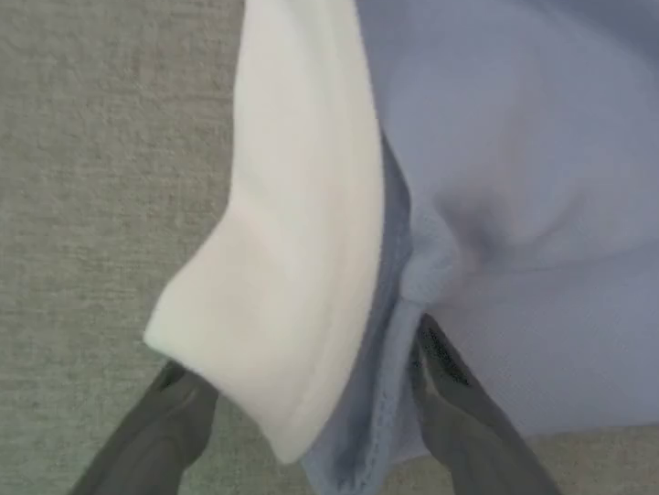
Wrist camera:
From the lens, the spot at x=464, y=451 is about seven centimetres away.
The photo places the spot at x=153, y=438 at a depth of seven centimetres.
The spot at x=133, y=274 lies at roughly ten centimetres from the camera.
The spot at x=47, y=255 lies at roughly ten centimetres from the camera.
